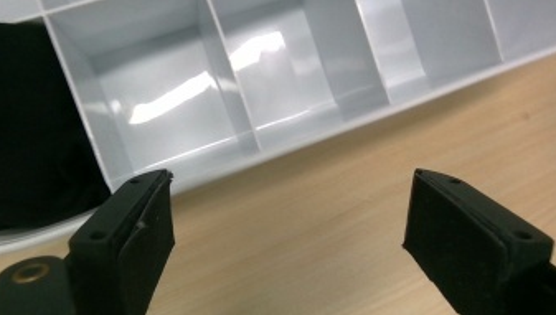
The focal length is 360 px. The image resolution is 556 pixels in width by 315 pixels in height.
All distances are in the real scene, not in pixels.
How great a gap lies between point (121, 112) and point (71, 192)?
0.064m

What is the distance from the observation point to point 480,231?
74 mm

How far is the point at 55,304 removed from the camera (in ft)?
0.173

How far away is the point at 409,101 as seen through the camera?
0.140 meters

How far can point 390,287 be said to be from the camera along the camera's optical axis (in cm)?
22.6

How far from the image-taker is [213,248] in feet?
0.656

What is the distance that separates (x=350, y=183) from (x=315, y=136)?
98 millimetres

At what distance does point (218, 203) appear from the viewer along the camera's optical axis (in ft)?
0.659

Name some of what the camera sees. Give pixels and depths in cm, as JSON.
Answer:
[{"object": "pale grey compartmented plastic tray", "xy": [299, 63], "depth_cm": 21.1}]

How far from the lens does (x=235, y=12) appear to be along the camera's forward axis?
20.0 cm

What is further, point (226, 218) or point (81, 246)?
point (226, 218)

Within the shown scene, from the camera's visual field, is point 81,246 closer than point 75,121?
Yes

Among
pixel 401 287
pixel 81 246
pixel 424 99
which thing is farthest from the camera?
pixel 401 287

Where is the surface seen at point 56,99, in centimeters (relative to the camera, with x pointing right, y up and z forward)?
(-8.9, 2.3, 13.8)

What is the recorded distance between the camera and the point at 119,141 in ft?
0.595

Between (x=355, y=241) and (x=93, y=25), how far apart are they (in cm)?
18.1

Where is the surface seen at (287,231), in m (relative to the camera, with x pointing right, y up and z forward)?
(0.006, -0.044, 0.210)

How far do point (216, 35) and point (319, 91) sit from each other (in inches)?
3.20
